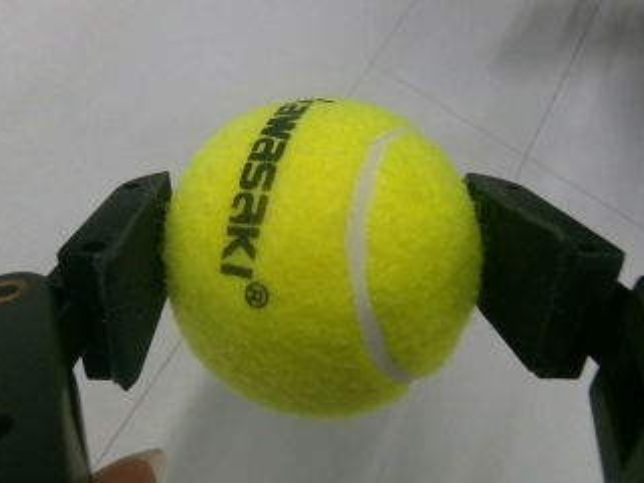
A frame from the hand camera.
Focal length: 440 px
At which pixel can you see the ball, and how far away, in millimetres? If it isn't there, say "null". (323, 254), 76 mm
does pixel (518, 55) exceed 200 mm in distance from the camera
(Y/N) Y
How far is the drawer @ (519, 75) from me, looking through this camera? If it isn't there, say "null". null
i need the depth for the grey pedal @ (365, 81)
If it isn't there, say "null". null
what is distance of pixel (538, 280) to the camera 86 mm
